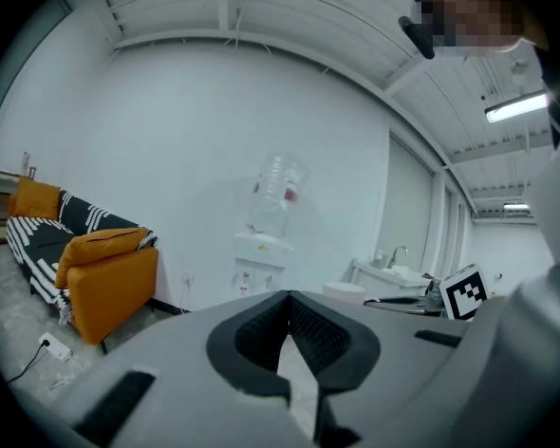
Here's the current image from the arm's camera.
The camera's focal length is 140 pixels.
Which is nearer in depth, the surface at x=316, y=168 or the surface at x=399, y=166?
Pretty sure it's the surface at x=316, y=168.

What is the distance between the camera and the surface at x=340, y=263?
1.164 metres or so.

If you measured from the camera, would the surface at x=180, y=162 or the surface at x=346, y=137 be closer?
The surface at x=180, y=162 sits closer.

